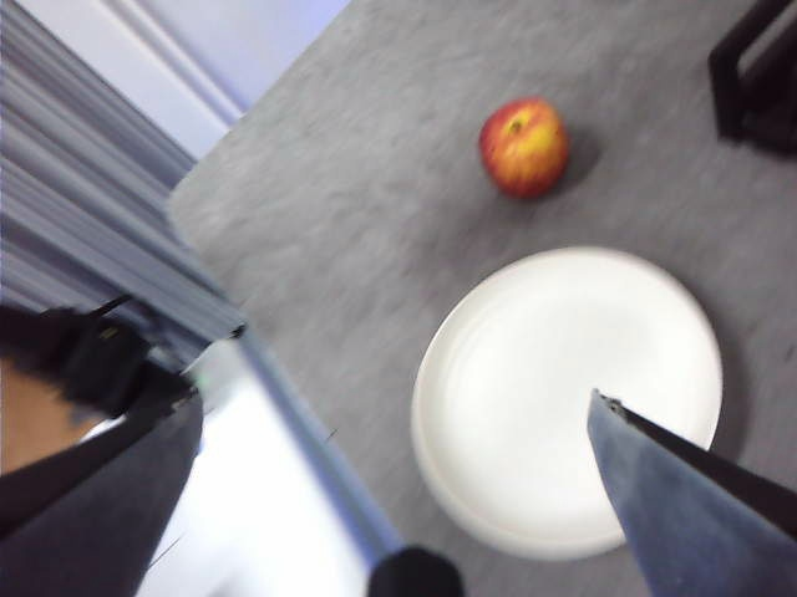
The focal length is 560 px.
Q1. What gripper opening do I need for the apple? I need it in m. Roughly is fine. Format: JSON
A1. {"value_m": 0.07}

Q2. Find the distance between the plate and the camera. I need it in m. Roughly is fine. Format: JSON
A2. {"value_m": 0.41}

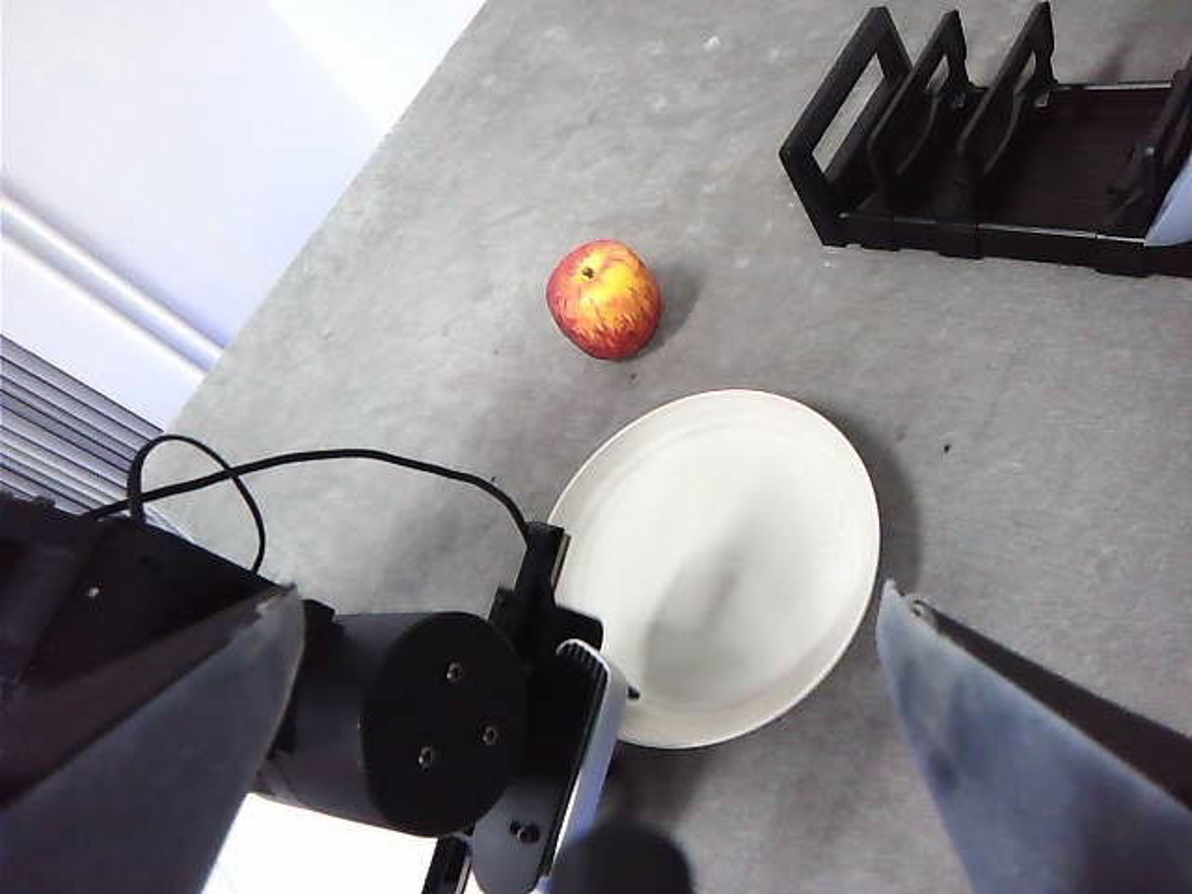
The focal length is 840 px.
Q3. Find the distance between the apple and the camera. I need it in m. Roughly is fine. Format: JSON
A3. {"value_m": 0.53}

